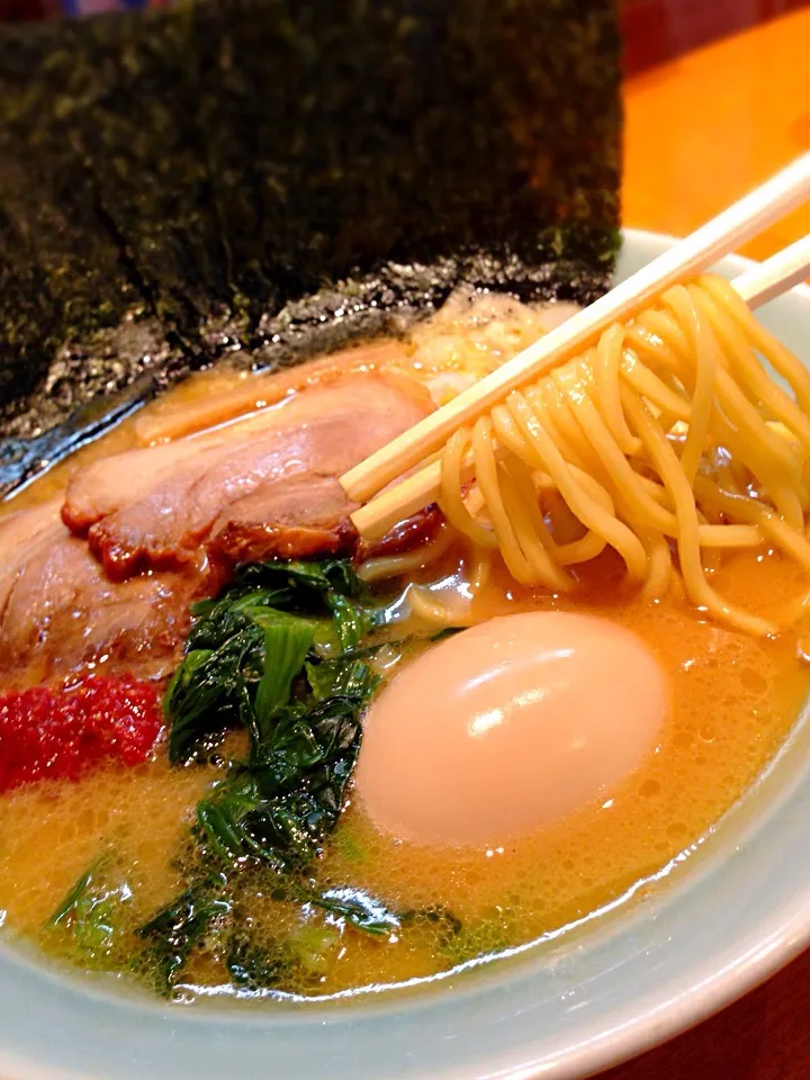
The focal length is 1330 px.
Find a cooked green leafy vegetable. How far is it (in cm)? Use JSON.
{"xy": [291, 755], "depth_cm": 21.8}
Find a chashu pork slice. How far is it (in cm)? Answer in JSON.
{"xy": [244, 479], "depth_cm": 26.2}
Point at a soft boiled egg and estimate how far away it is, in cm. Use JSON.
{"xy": [509, 728], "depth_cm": 20.8}
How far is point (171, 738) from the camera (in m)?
0.226
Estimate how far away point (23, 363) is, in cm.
31.5
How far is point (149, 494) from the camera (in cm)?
25.9
